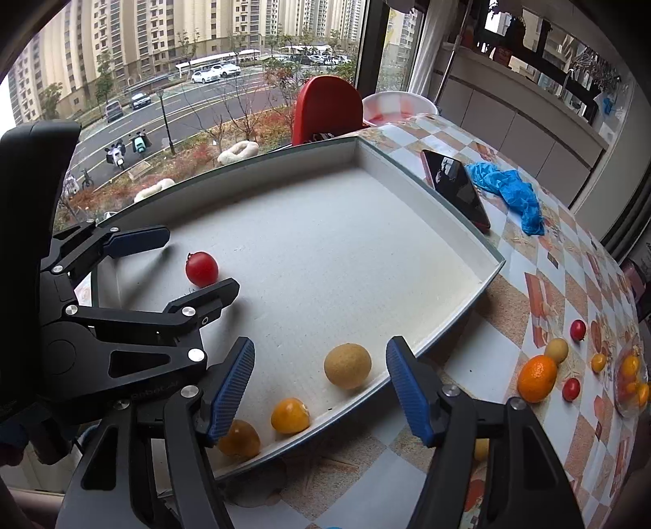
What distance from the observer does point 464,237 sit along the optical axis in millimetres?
199

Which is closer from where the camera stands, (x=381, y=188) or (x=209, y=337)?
(x=209, y=337)

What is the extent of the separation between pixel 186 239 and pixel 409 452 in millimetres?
231

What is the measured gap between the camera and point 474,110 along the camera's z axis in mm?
1028

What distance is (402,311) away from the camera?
0.568ft

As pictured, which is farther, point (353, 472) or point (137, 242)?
point (137, 242)

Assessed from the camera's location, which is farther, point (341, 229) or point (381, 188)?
point (381, 188)

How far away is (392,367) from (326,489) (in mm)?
85

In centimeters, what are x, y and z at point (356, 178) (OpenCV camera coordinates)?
(4.1, -11.0, 26.1)

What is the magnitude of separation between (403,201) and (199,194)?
0.20 metres

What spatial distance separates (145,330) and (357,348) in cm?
11.0

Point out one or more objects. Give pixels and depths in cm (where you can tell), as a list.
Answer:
- wide white foam-lined tray (457, 310)
- mandarin (537, 378)
- red cherry tomato (201, 268): 15.3 cm
- phone (455, 185): 27.8 cm
- tan round fruit (348, 366): 12.6 cm

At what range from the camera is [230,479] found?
10.2cm

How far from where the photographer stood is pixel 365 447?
123 millimetres

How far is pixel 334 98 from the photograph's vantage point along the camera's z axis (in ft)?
2.49

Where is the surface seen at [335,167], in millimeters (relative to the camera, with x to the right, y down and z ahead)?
(19, -128, 270)

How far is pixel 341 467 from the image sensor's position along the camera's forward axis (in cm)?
11.4

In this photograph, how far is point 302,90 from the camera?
690 millimetres
